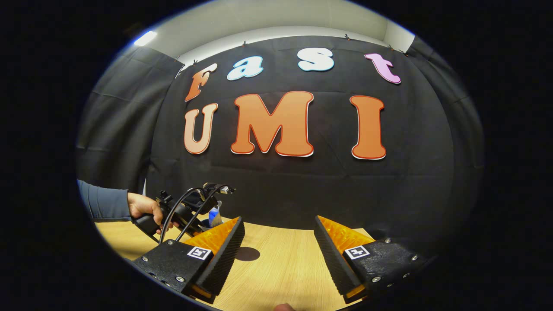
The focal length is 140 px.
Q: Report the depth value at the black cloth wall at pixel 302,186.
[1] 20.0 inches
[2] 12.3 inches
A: [1] 20.0 inches
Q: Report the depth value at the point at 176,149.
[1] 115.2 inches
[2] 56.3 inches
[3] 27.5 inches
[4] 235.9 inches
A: [3] 27.5 inches
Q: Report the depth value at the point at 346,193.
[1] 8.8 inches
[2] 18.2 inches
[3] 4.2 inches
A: [2] 18.2 inches
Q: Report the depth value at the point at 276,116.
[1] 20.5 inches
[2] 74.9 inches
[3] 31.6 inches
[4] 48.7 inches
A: [1] 20.5 inches
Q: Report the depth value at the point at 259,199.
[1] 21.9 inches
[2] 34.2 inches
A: [1] 21.9 inches
